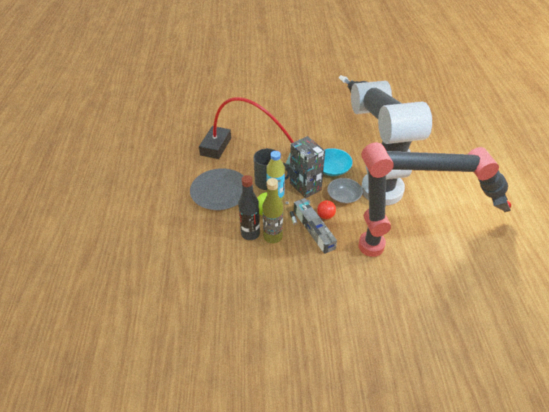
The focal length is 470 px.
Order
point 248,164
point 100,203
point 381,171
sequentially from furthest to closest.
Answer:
point 248,164 > point 100,203 > point 381,171

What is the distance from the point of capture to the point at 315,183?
1545 mm

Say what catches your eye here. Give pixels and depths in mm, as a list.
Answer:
- bowl [336,162]: 1684 mm
- box [306,166]: 1465 mm
- bottle [248,210]: 1345 mm

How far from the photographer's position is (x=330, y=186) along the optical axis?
1.568 metres

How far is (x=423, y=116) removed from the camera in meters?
1.282

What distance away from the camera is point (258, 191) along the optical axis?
1590 mm

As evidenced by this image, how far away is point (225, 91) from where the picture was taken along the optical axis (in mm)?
2007

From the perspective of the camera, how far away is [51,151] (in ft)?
5.700

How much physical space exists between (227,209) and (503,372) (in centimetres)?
90.7

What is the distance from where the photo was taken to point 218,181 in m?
1.619

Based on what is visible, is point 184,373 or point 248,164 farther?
point 248,164

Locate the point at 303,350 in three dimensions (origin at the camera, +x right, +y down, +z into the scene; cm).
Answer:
(7.5, 36.7, 119.5)

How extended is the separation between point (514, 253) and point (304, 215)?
25.26 inches

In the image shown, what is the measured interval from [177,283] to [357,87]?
0.902 m

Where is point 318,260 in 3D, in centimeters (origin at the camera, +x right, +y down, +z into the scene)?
(13.2, 16.1, 138.9)

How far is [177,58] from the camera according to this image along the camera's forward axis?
2.200 meters

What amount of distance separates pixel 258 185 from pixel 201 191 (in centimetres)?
19.5

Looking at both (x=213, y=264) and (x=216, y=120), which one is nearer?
(x=213, y=264)
